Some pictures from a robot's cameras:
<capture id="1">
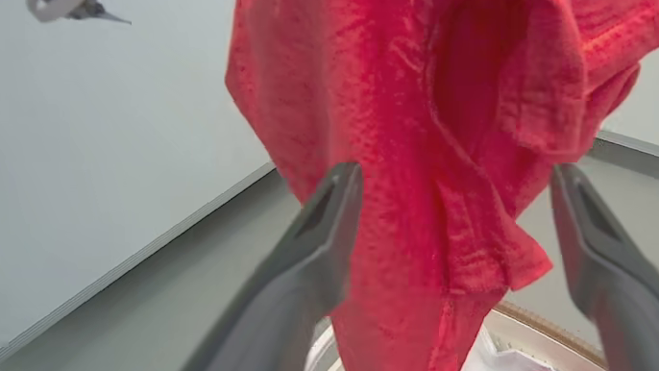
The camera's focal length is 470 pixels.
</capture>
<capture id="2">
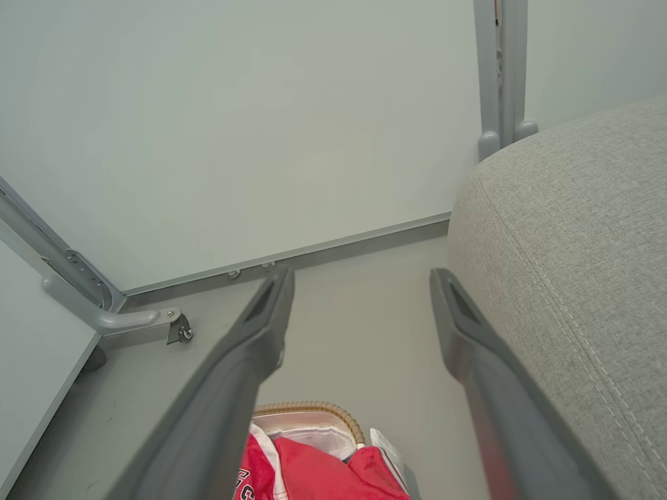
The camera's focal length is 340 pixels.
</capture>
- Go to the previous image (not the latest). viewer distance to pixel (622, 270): 2.8 in
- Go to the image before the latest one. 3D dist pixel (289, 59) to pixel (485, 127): 2.4 in
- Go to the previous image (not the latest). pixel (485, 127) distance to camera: 5.3 in
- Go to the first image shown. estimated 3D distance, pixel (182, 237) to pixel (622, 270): 31.7 in
